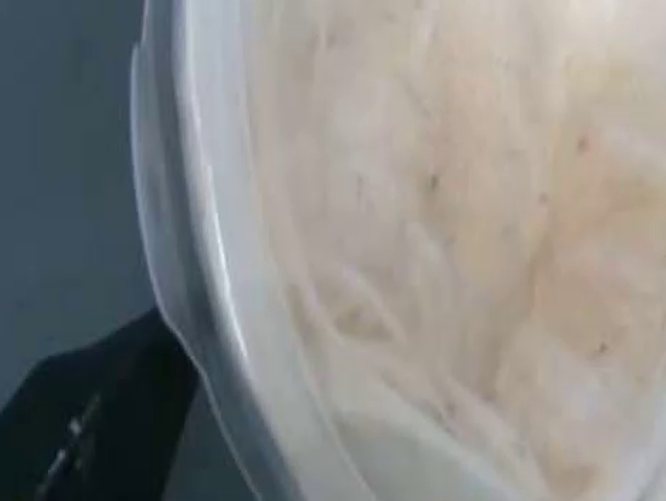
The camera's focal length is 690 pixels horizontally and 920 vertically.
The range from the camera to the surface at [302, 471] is 8.5 centimeters.
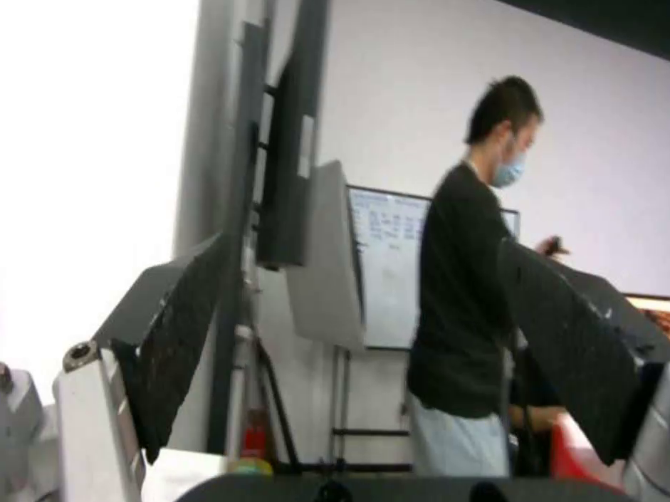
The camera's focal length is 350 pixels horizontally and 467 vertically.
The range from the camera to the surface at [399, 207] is 268.8 centimeters.
